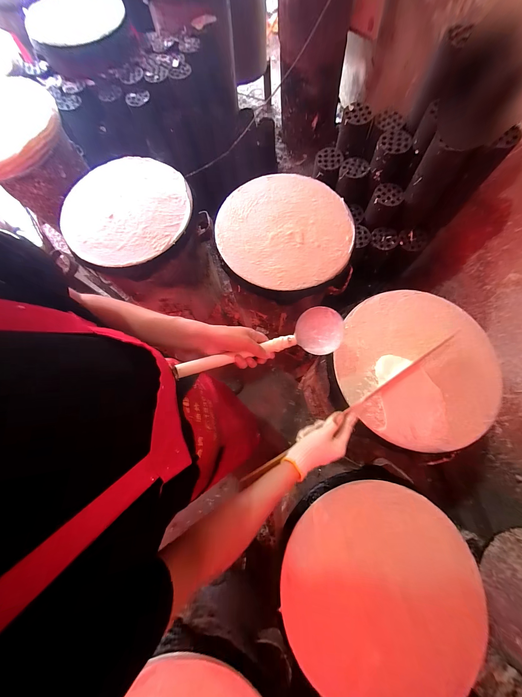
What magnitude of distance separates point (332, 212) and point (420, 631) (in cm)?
94.1

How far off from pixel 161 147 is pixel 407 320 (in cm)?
127.5

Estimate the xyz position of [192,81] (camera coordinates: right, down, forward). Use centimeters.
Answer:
(-28.8, -111.6, 97.3)

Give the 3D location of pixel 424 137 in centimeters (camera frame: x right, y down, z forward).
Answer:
(48.4, -62.6, 68.9)

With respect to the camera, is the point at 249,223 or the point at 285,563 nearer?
the point at 285,563

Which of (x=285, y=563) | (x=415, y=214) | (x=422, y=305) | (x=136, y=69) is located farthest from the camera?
(x=136, y=69)

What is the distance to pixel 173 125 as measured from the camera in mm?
1019

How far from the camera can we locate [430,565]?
1.471 feet

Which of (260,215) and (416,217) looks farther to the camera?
(416,217)

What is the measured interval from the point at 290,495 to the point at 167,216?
0.851 meters

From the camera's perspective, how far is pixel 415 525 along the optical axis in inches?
18.03

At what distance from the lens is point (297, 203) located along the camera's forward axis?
2.155ft

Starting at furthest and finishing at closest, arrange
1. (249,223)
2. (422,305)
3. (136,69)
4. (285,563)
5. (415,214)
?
(136,69), (415,214), (249,223), (422,305), (285,563)

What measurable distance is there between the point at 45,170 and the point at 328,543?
1.336 m

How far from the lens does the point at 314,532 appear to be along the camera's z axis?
461mm

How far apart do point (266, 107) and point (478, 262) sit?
6.178 ft

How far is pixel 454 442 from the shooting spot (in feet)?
1.615

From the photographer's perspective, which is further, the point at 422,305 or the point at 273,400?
the point at 273,400

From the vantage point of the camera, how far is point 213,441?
475 mm

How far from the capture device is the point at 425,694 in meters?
0.402

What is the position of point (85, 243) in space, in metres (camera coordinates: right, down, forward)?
(-0.493, -0.293, 0.652)

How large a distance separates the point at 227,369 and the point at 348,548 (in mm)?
1058

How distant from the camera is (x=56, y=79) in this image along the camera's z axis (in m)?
0.985
